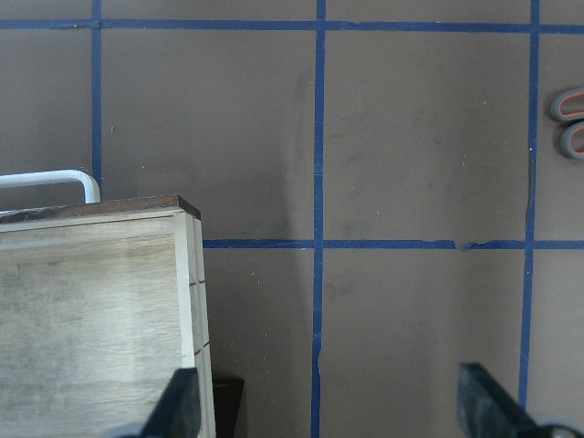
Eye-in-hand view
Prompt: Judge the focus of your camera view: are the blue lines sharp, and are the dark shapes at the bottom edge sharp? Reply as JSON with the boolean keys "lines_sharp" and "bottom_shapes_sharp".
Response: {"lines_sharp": true, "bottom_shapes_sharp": false}

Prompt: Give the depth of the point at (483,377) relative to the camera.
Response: 13.0 cm

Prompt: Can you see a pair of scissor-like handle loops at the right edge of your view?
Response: Yes, they're partly in view.

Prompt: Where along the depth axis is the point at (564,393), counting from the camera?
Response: 48.7 cm

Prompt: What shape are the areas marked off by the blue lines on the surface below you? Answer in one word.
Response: Rectangular

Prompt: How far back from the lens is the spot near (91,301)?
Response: 36.3 cm

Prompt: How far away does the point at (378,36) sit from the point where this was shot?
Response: 46.6 cm

